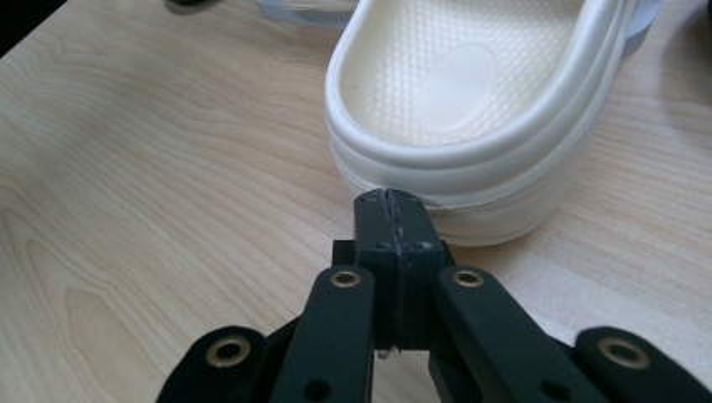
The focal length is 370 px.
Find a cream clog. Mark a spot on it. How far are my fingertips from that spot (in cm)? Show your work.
Where the fingertips would meet: at (384, 222), depth ≈ 11.2 cm
Cream clog: at (469, 101), depth ≈ 11.2 cm
Ahead = object depth - fingertip depth = 11.2 - 11.2 = 0.0 cm
Right of the fingertips ≈ 2.6 cm
Down from the fingertips ≈ -3.7 cm
Straight-line distance = √(ahead² + right² + down²) = √(0.0² + 2.6² + (-3.7)²) = 4.5 cm
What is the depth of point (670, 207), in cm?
12.8
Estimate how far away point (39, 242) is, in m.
0.218
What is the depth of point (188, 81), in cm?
25.2
